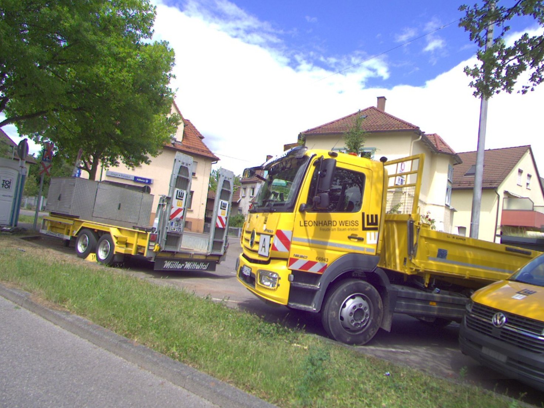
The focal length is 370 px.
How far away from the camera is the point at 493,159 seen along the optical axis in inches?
1247

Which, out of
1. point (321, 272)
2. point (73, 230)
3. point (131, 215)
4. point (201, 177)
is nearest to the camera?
point (321, 272)

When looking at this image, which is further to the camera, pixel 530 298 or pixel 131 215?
pixel 131 215

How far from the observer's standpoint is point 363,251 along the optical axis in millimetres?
5213

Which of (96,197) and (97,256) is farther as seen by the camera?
(96,197)

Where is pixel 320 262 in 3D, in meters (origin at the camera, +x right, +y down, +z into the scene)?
(0.68, 0.79, 5.03)

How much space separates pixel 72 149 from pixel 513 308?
16274mm

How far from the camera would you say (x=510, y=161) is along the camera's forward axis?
2986 cm

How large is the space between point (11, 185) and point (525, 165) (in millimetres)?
35307

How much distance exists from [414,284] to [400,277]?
286 mm

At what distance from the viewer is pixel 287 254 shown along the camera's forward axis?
5.20m

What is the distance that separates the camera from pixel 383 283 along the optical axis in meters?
5.55

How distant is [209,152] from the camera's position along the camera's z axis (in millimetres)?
38986

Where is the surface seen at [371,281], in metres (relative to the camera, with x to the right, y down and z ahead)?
(1.54, 1.14, 5.46)

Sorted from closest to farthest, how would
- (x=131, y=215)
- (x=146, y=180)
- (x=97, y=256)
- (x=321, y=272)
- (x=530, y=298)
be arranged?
(x=530, y=298), (x=321, y=272), (x=97, y=256), (x=131, y=215), (x=146, y=180)

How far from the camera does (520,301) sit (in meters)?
3.99

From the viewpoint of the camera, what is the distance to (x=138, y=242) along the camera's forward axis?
29.2ft

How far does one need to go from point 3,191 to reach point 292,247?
465 inches

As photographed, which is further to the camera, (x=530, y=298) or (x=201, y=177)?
(x=201, y=177)

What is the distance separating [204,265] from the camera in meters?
9.74

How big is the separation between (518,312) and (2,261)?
26.7 ft

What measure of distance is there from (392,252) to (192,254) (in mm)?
5189

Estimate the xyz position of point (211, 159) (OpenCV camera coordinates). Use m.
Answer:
(-6.24, -4.41, 38.88)
